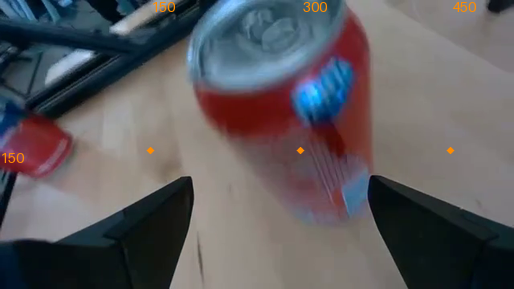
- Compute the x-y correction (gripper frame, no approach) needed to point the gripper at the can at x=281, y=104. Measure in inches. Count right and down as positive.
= -0.1, -1.5
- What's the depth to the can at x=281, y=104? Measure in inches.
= 3.3
